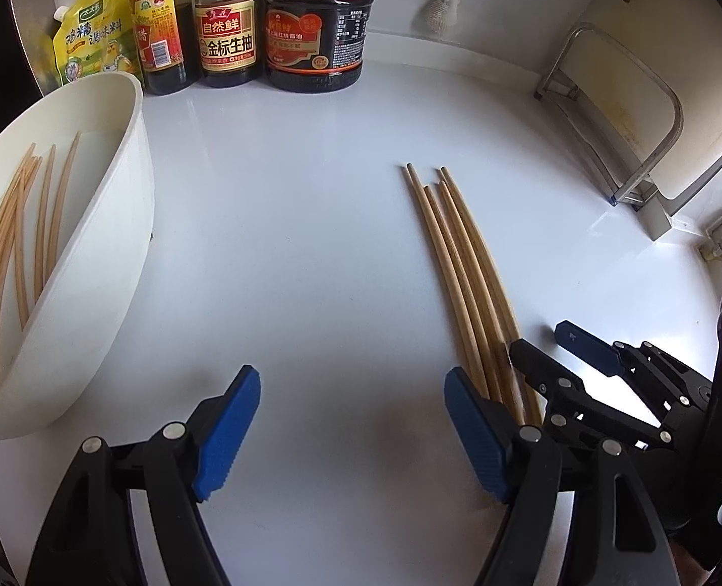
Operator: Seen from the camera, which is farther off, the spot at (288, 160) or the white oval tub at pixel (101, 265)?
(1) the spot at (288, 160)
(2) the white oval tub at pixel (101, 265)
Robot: 1
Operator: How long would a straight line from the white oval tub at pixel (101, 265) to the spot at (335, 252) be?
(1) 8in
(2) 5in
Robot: 2
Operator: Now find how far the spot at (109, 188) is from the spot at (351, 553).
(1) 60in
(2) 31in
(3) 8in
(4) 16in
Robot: 3
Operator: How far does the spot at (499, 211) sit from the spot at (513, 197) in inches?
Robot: 1in
